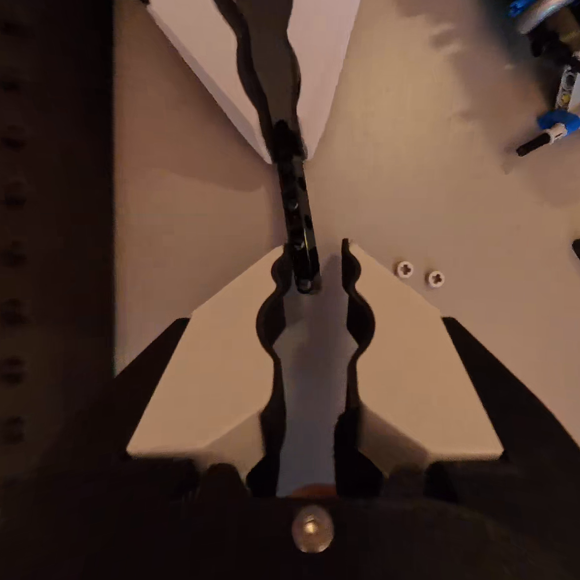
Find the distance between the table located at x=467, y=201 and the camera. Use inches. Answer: About 6.3 in from the camera.
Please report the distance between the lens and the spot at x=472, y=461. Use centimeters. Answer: It's roughly 6.1 cm from the lens.
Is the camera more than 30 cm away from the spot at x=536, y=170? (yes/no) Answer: no
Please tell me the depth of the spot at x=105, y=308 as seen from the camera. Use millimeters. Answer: It's roughly 153 mm from the lens.
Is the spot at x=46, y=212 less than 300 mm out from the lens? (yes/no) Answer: yes
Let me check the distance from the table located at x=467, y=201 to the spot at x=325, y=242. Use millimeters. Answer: They're about 70 mm apart.
